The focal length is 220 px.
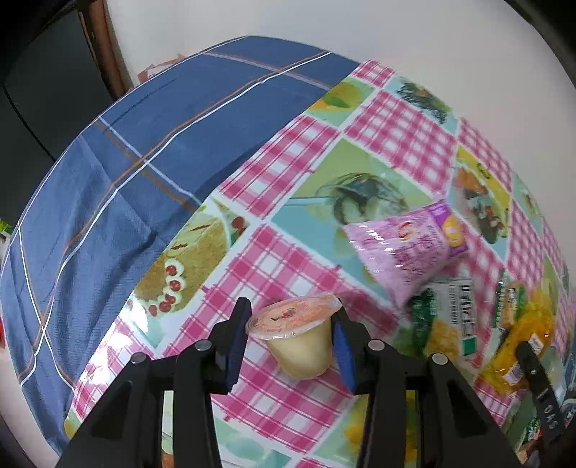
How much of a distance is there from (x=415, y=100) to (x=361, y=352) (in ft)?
1.028

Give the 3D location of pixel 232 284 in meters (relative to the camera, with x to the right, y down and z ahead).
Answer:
(-0.036, 0.024, 0.141)

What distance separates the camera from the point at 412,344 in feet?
0.436

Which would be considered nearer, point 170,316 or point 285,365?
point 285,365

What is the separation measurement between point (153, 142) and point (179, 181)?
74 millimetres

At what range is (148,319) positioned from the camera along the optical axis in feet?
0.417

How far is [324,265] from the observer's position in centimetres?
14.9

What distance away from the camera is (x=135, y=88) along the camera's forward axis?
0.737ft

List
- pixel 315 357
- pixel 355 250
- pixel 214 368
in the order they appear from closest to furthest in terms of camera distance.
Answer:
1. pixel 214 368
2. pixel 315 357
3. pixel 355 250

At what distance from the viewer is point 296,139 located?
0.615 ft

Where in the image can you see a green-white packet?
(446, 317)

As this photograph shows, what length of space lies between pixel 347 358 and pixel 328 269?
0.267ft

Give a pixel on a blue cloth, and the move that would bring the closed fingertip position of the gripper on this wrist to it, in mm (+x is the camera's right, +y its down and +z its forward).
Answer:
[126, 172], offset (-157, -108, 35)

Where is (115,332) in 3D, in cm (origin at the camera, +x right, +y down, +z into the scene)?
(-12.8, 6.4, 12.0)

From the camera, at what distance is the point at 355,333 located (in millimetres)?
82

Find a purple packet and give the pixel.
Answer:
(403, 248)

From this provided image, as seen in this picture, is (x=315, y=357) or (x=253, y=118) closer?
(x=315, y=357)

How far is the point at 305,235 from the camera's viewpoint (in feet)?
0.512

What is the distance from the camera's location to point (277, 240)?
0.503 feet

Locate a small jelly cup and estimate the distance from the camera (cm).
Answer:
[299,338], 8.4 cm

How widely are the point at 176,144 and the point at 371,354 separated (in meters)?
0.224
